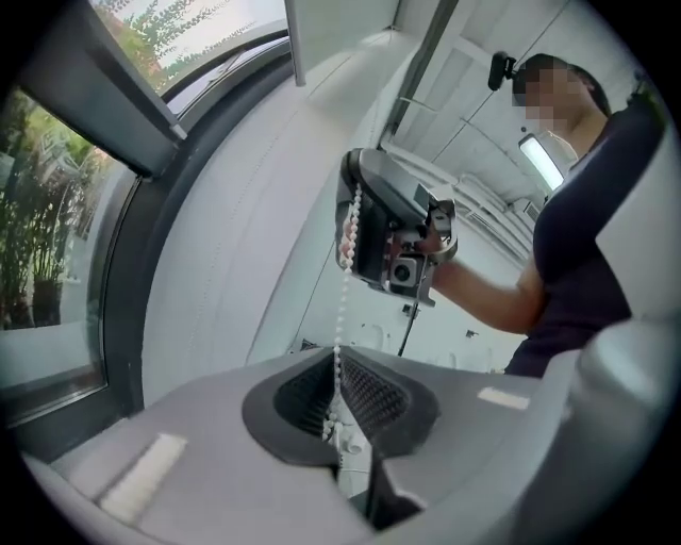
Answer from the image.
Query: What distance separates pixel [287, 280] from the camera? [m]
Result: The depth is 0.24 metres.
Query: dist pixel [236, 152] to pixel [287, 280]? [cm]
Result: 24 centimetres
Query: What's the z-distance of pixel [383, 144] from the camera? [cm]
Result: The camera is 146 centimetres from pixel [383, 144].
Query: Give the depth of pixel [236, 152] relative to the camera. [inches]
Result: Maybe 9 inches.
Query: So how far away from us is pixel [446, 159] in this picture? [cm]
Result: Roughly 156 centimetres from the viewpoint.
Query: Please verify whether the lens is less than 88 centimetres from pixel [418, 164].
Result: no
